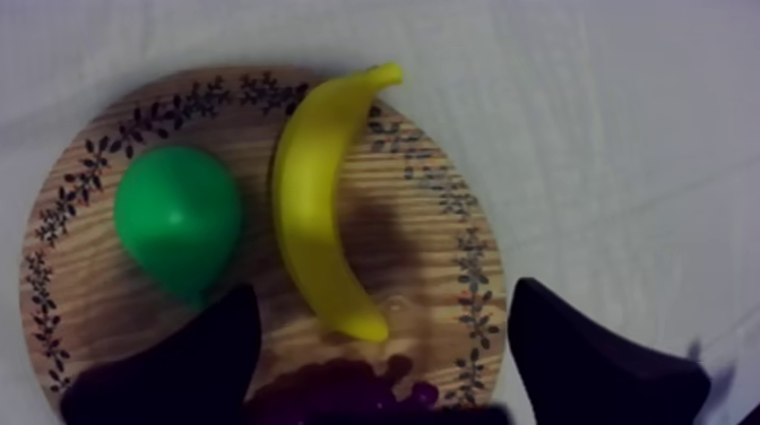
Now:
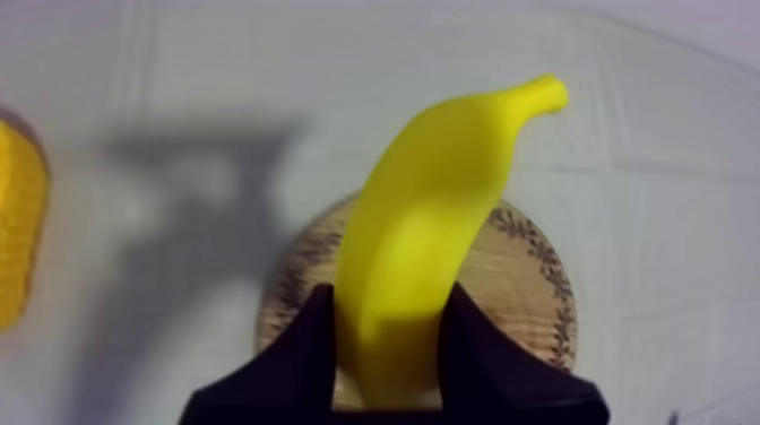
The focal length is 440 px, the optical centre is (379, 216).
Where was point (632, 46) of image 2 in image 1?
out of view
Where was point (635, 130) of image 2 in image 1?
out of view
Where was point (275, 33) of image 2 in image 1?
out of view
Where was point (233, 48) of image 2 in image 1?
out of view
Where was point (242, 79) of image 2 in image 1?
out of view
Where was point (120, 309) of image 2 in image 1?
out of view
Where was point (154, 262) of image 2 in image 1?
out of view
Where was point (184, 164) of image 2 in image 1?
out of view
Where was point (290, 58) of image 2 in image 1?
out of view
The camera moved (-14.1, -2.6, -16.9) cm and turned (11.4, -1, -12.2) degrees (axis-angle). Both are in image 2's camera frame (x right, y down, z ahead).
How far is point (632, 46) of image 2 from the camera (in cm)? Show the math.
In image 1: out of view, so can't triangulate
Depth by eye ~ 50.8 cm
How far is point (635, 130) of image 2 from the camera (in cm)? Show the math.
In image 1: out of view, so can't triangulate
Depth by eye ~ 49.3 cm
